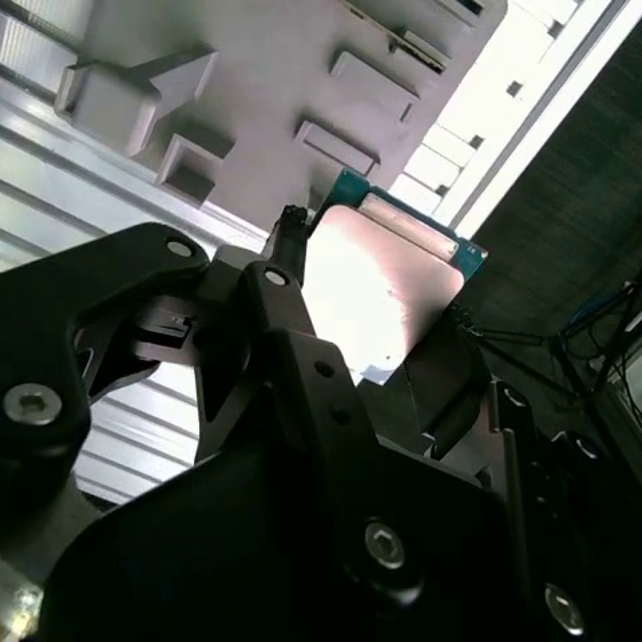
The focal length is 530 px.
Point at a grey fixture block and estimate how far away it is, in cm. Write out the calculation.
Position in the image: (352, 72)
Edges: (336, 62), (410, 110)
Size in the image = √((410 - 336)² + (110 - 62)²) = 88 px
True size ≈ 5.4 cm
Depth = focal length · true size / size in the image = 530 · 5.4 / 88 = 32.5 cm
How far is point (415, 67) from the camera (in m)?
0.32
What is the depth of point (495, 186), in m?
0.38
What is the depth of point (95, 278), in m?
0.09
